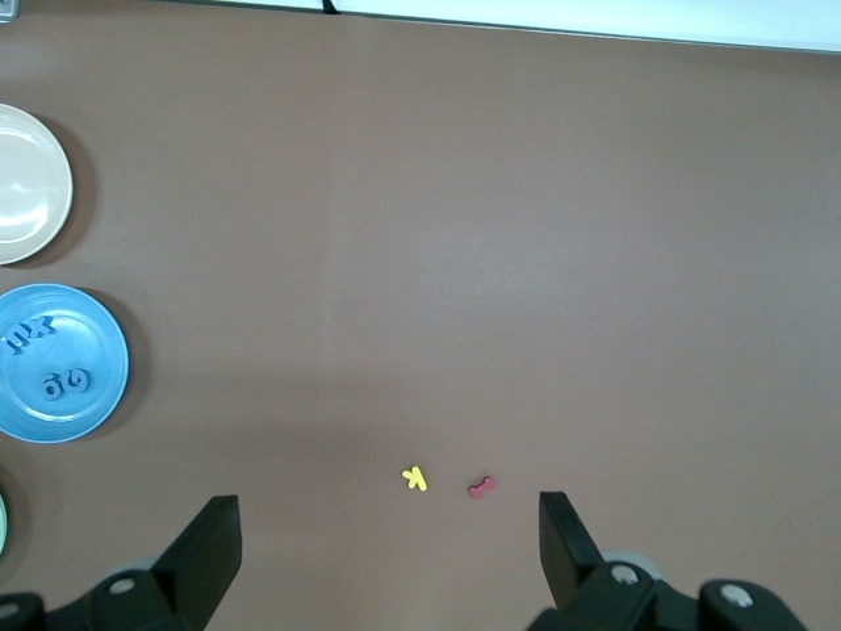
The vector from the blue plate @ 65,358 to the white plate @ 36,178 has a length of 0.23 m.
